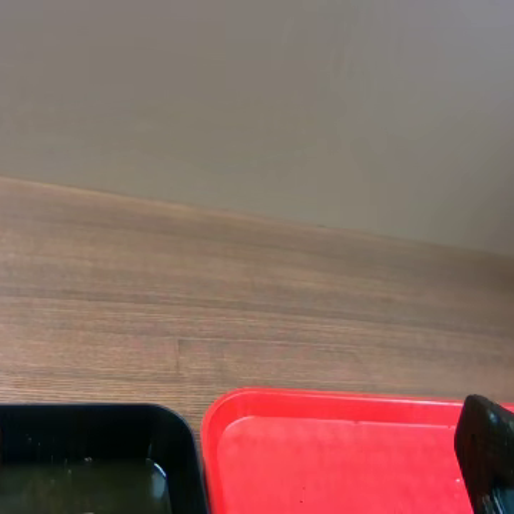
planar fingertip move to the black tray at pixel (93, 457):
Left: 8 centimetres / down: 15 centimetres
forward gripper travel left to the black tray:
12 centimetres
